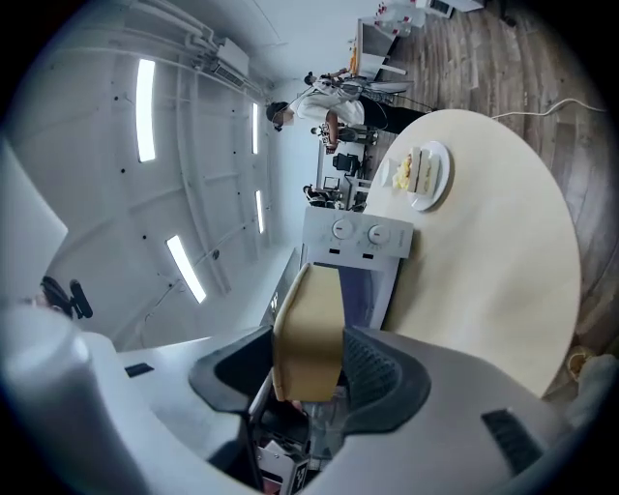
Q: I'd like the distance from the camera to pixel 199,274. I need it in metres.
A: 2.678 m.
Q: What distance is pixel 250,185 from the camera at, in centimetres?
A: 379.3 cm.
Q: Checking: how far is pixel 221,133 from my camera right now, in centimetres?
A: 235.1 cm.
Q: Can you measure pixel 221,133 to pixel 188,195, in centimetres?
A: 167.8 cm.
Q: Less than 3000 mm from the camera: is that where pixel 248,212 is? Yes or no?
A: No.
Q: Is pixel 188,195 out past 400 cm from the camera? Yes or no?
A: No.
